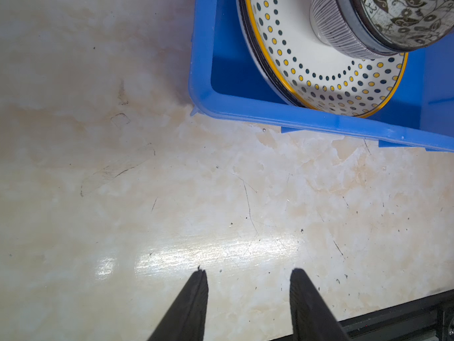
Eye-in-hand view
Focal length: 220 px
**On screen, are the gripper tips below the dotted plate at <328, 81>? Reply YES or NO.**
YES.

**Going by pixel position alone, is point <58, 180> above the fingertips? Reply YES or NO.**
YES.

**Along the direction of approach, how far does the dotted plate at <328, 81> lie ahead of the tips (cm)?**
18.3 cm in the pointing direction.

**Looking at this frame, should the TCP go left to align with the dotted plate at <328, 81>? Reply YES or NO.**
NO

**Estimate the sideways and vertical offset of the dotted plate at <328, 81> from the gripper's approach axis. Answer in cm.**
Shift 9.0 cm to the right and 5.0 cm up.

